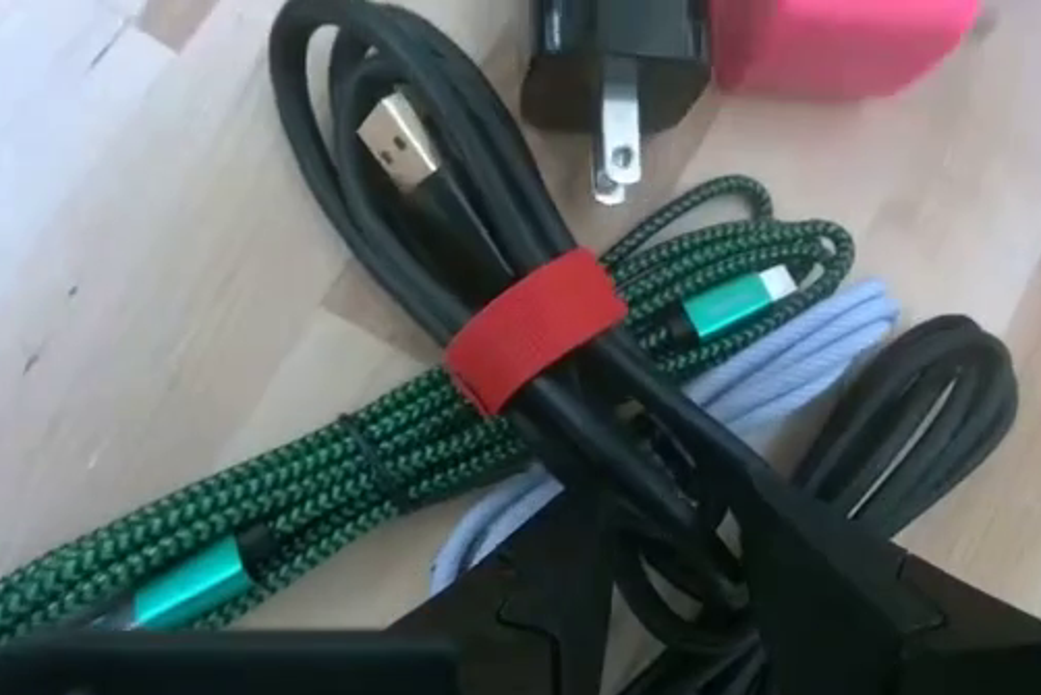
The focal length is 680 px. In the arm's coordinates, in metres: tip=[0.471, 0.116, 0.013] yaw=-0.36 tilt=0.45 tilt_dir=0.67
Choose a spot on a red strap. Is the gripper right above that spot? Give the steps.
Red strap: at (540, 312)
Spot straight below the gripper: (680, 493)
Gap right in the picture ≈ -0.024 m
Gap up in the picture ≈ 0.027 m
Picture right, in the arm's axes = (cos(yaw), sin(yaw)) = (cos(-0.36), sin(-0.36)) = (0.936, -0.352)
Picture up, in the arm's axes = (-sin(yaw), cos(yaw)) = (0.352, 0.936)
Move = gap right × picture right + gap up × picture up = -0.024 × (0.936, -0.352) + 0.027 × (0.352, 0.936) = (-0.013, 0.034) m
New position = tip + move = (0.471, 0.116) + (-0.013, 0.034) = (0.458, 0.150) m
Distance to move = √((-0.013)² + 0.034²) = 0.036 m
Lined up (within 0.02 m)? 0.036 ≥ 0.02, so no
